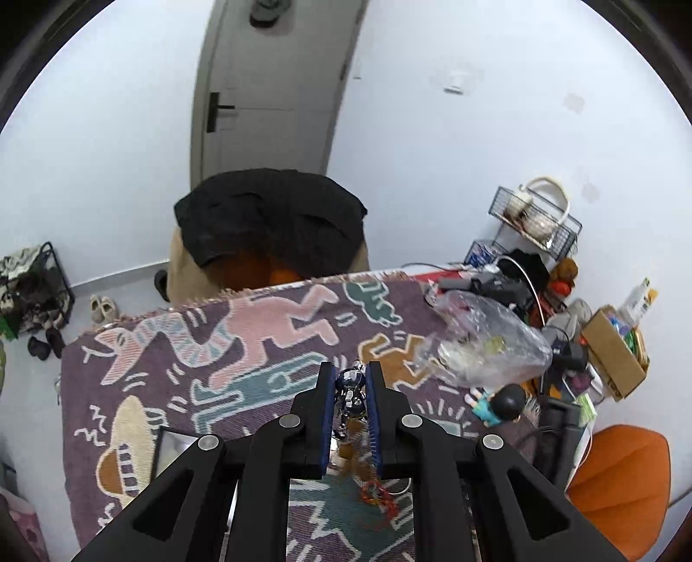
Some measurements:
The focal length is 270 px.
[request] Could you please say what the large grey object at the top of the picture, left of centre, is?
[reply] A closed door
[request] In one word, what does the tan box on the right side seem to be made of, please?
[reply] Cardboard
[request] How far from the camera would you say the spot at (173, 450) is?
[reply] Estimated at 236 millimeters.
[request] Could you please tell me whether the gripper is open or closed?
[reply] The gripper is slightly open, with a narrow gap between its fingers.
